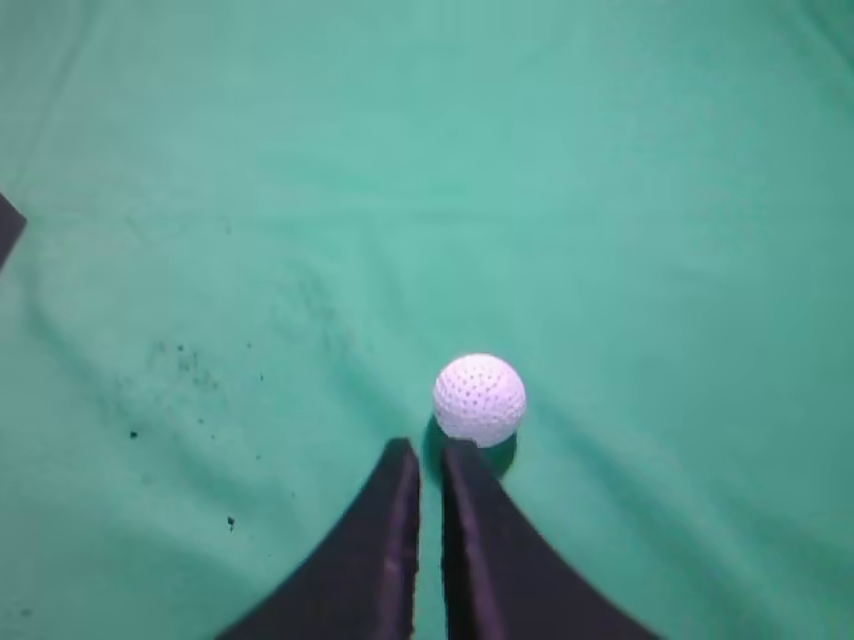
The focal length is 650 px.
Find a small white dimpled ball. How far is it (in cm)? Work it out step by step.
Location: (479, 399)
Edge pixels: (434, 400), (526, 400)
Size in pixels = 526 − 434 = 92 px
Actual size ≈ 3.9 cm
Distance = focal length × actual size / size in pixels = 650 × 3.9 / 92 = 27.6 cm
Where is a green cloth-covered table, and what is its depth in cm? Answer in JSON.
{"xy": [641, 202], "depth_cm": 36.3}
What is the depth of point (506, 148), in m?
0.39
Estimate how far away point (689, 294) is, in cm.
33.0
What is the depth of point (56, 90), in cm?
45.2
